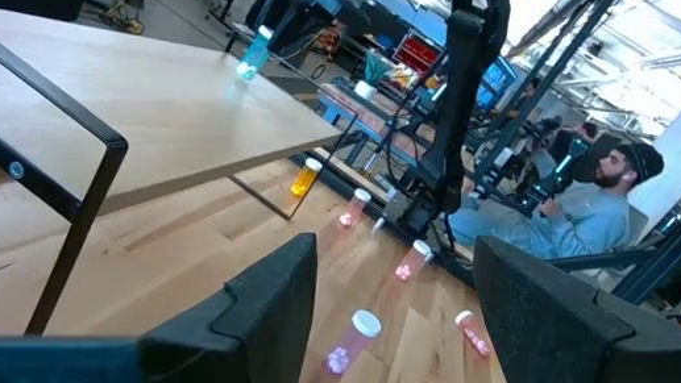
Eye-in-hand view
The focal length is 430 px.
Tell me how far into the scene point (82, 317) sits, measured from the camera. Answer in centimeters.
~31.3 cm
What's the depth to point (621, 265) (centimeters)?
~67.2 cm
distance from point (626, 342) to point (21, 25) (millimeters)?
~384 mm
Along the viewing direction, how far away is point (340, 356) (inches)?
~15.6 in
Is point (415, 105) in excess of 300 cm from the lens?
no
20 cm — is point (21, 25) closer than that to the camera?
no
